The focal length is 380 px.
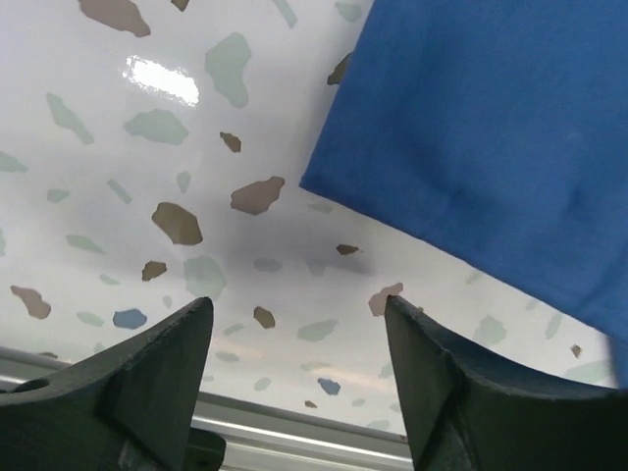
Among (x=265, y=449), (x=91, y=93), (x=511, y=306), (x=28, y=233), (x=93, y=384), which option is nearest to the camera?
(x=93, y=384)

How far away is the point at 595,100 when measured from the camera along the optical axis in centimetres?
12.8

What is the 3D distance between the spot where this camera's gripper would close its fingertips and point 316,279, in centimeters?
1.9

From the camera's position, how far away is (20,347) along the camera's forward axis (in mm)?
180

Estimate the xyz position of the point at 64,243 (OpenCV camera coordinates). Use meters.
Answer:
(-0.103, 0.002, 0.152)

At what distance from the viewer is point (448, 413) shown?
0.080 meters

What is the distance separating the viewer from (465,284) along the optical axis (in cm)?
16.9

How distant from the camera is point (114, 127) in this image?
13.0 cm

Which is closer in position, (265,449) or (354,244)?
(354,244)

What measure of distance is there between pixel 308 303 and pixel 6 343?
0.475 feet

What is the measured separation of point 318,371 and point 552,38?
168mm

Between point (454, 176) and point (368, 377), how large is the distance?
0.375 ft

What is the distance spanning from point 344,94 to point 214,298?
0.102 meters

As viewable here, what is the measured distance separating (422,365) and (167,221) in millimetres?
107

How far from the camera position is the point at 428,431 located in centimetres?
9.4

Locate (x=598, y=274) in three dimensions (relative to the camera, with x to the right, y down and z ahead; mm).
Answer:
(122, 16, 166)

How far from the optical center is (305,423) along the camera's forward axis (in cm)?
21.8

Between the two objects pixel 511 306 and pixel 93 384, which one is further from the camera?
pixel 511 306

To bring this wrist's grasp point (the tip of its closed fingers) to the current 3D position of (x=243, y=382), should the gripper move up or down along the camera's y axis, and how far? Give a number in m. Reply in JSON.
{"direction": "down", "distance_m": 0.050}

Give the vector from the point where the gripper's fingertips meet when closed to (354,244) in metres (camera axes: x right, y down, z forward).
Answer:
(0.022, -0.022, 0.008)

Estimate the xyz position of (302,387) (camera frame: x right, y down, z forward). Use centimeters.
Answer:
(-0.9, 7.8, 20.1)

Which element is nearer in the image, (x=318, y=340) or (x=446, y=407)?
(x=446, y=407)

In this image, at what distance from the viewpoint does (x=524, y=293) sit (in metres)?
0.173

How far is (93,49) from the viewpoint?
0.386 ft

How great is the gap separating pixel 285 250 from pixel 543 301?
0.118 m

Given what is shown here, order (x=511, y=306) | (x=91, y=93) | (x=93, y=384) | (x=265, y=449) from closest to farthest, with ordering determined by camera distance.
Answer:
(x=93, y=384) → (x=91, y=93) → (x=511, y=306) → (x=265, y=449)

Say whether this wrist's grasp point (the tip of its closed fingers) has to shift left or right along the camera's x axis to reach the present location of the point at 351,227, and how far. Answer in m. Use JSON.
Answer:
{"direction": "right", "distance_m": 0.021}
